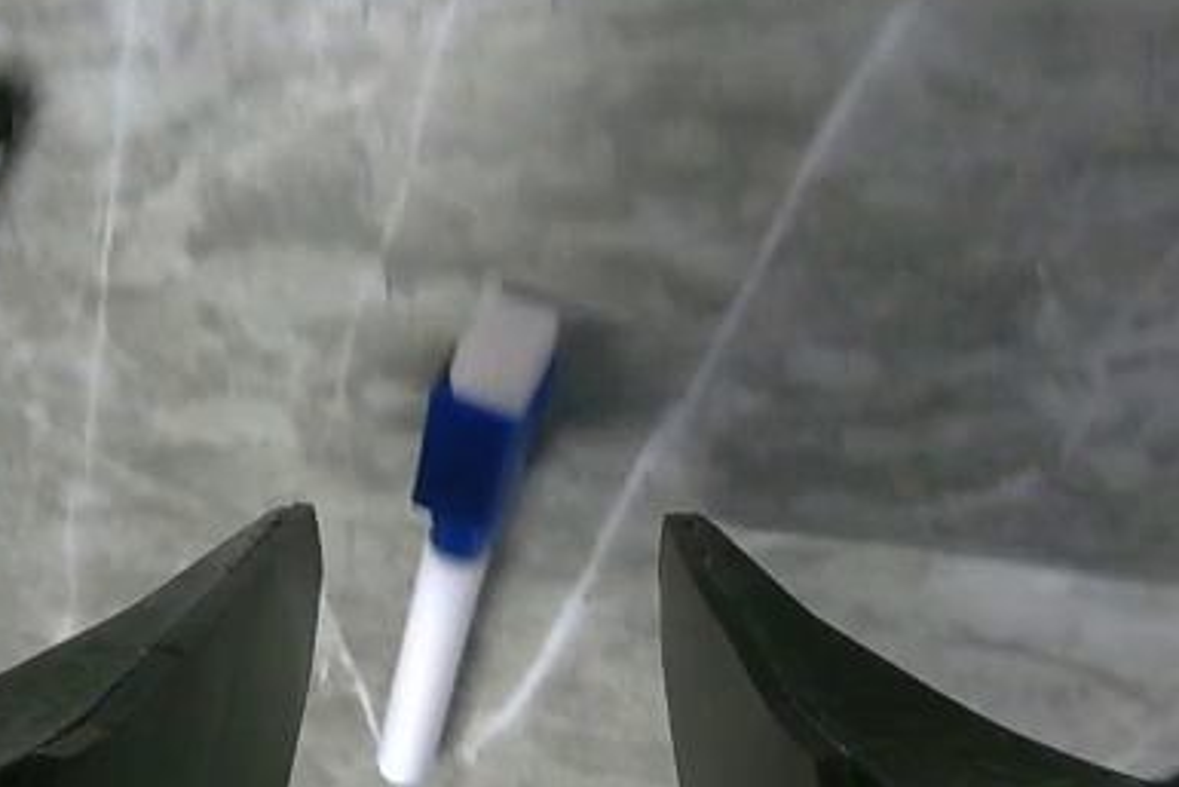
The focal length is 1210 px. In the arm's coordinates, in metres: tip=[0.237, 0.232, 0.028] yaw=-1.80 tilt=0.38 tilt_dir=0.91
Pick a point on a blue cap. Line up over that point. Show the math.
Blue cap: at (463, 537)
Where the gripper would land: (492, 521)
Gap right in the picture ≈ -0.005 m
Gap up in the picture ≈ -0.006 m
Picture right, in the arm's axes = (cos(yaw), sin(yaw)) = (cos(-1.80), sin(-1.80)) = (-0.227, -0.974)
Picture up, in the arm's axes = (-sin(yaw), cos(yaw)) = (0.974, -0.227)
Move = gap right × picture right + gap up × picture up = -0.005 × (-0.227, -0.974) + (-0.006) × (0.974, -0.227) = (-0.005, 0.006) m
Goal = tip + move = (0.237, 0.232) + (-0.005, 0.006) = (0.232, 0.238) m
Distance to move = √((-0.005)² + 0.006²) = 0.008 m
Lined up already (within 0.02 m)? 0.008 < 0.02, so yes
